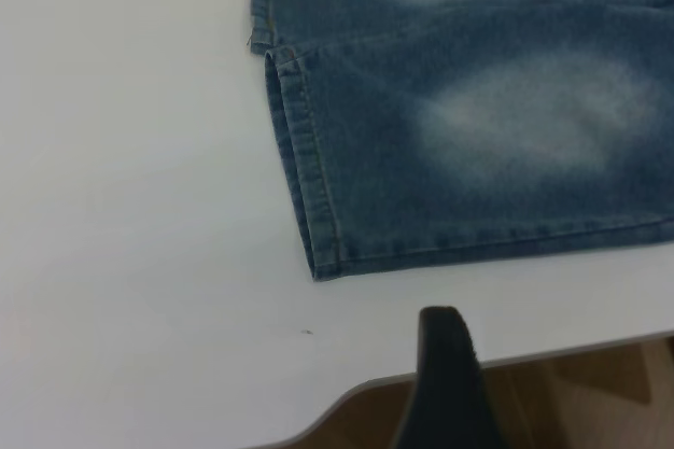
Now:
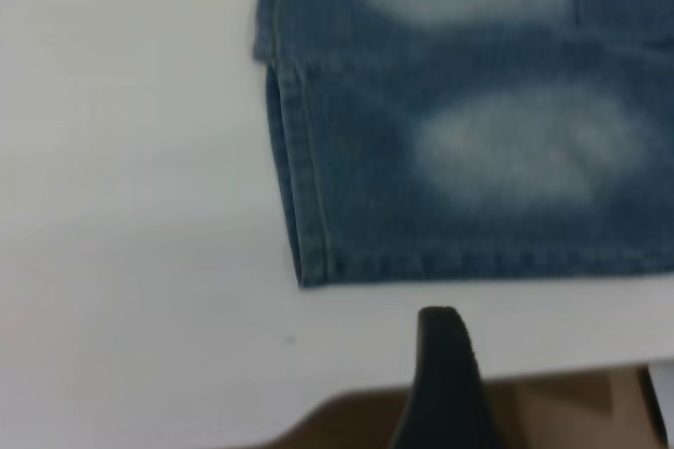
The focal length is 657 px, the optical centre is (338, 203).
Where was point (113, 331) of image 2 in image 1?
[129, 333]
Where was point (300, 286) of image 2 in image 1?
[314, 277]
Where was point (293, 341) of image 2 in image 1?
[310, 332]
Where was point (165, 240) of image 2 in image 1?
[175, 239]
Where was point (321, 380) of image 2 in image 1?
[341, 369]
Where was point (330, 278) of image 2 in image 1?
[343, 266]
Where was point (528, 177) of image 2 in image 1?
[538, 148]
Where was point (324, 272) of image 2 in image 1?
[337, 261]
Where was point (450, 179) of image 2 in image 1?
[458, 156]
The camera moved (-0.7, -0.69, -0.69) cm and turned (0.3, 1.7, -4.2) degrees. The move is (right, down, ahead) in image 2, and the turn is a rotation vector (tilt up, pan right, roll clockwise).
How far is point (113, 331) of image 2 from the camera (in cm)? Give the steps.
Same point in image 1: (129, 333)
Lens distortion: small
Without the rotation = (129, 333) rotated by (-0.3, -1.7, 4.2) degrees = (98, 321)
Parallax in x = 98 − 113 = -15 px
Pixels from centre = 98 − 338 = -240 px
Depth = (focal length × move right − pixels from centre × move ahead) / parallax = (657 × (-0.7) − (-240) × (-0.69)) / (-15) = (-459.9 − 165.6) / (-15) = -625.5 / (-15) = 41.7 cm
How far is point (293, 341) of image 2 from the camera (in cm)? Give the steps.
Same point in image 1: (310, 332)
Lens distortion: small
Without the rotation = (310, 332) rotated by (-0.3, -1.7, 4.2) degrees = (281, 333)
Parallax in x = 281 − 293 = -12 px
Pixels from centre = 281 − 338 = -57 px
Depth = (focal length × move right − pixels from centre × move ahead) / parallax = (657 × (-0.7) − (-57) × (-0.69)) / (-12) = (-459.9 − 39.33) / (-12) = -499.23 / (-12) = 41.6 cm
